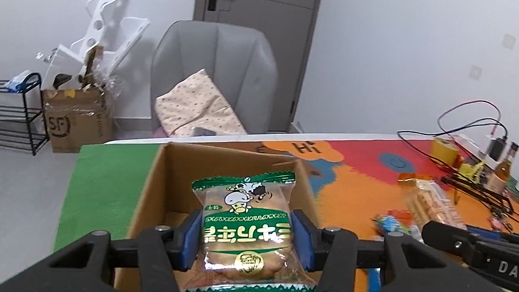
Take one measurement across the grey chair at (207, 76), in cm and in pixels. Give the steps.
True size ≈ 46.9 cm
Endpoints: (150, 73), (277, 80)
Size in the image = √((277 - 150)² + (80 - 73)²) = 127 px
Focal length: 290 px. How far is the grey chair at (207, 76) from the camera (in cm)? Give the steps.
Distance = focal length · true size / size in the image = 290 · 46.9 / 127 = 107.1 cm
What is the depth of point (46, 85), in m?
1.385
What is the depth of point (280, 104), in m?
2.294
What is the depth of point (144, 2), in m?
1.598
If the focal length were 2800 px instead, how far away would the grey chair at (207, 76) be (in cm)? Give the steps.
Distance = focal length · true size / size in the image = 2800 · 46.9 / 127 = 1034.0 cm
